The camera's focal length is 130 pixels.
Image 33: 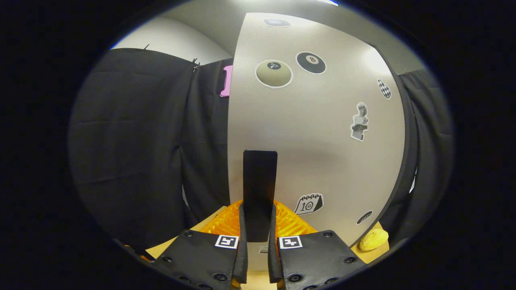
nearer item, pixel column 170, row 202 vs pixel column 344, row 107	Pixel column 344, row 107.
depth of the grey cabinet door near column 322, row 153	6.2 inches.
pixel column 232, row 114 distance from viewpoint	5.7 inches.
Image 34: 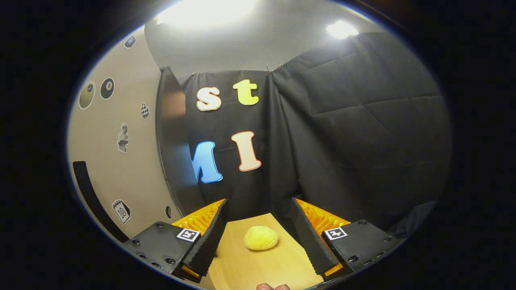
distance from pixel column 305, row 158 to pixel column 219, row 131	23.8 inches.
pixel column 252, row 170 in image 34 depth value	35.2 inches.
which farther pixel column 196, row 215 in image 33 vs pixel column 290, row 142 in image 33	Pixel column 196, row 215 in image 33.
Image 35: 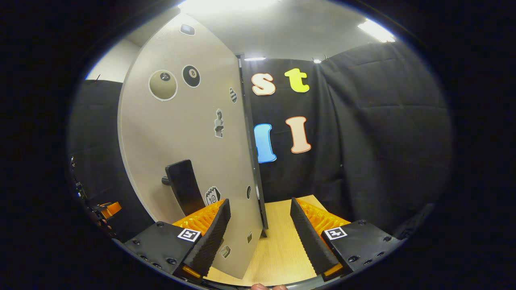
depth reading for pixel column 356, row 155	27.7 inches.
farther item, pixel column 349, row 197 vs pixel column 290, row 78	Pixel column 290, row 78.
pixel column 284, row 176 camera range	36.9 inches.
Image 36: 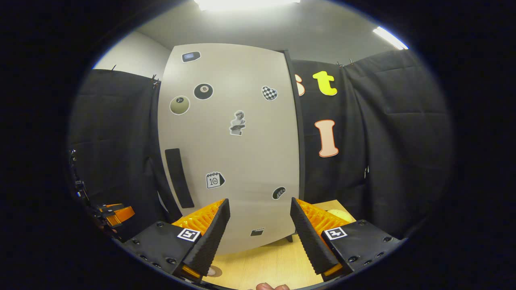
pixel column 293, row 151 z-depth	14.1 inches.
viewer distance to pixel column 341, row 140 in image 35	32.2 inches.
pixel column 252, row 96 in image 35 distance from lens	33.2 inches.
